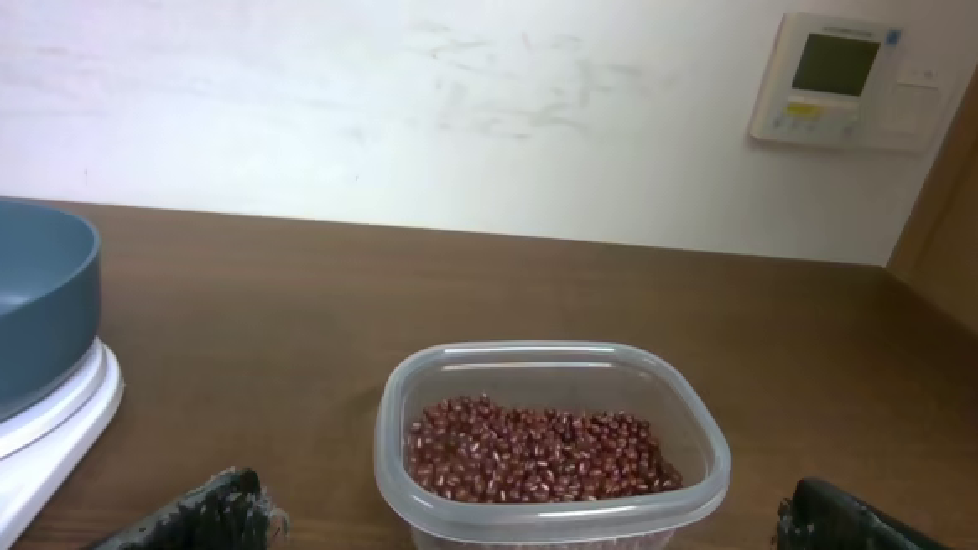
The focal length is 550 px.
<question>If a hook dragged the bowl seen at (49, 240) horizontally until it reached the nearer side edge of the picture, would it move right or left?</question>
<answer>left</answer>
<question>Would the bowl seen at (49, 240) be on the right or left hand side of a person facing the camera head-on?</question>
<answer>right</answer>
